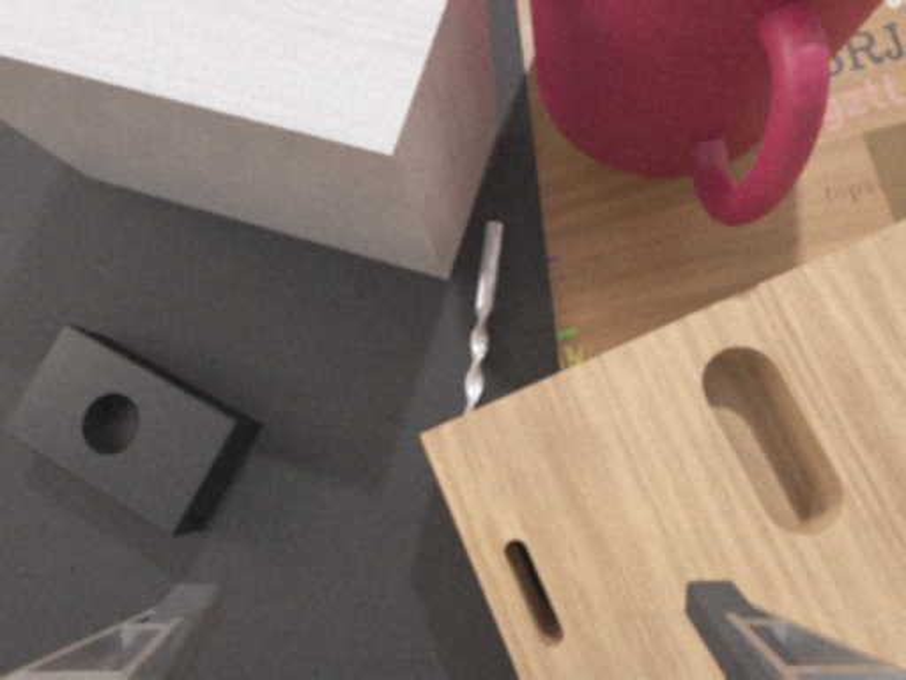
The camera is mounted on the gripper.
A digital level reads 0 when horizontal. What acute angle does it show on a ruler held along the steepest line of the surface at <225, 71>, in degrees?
0
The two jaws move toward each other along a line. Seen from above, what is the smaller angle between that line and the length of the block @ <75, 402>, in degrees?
29
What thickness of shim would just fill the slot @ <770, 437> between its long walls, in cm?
1.8
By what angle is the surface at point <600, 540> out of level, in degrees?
0
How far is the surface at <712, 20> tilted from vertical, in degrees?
3
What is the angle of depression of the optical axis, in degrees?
77
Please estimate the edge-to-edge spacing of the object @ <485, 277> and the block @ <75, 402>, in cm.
6.5
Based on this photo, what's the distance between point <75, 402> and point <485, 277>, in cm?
13.2
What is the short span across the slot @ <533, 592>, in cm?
0.6
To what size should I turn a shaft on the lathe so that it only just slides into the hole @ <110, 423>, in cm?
1.9
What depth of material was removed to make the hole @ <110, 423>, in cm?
1.0
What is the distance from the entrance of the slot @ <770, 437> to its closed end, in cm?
1.6
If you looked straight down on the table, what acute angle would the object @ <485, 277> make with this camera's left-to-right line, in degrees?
82
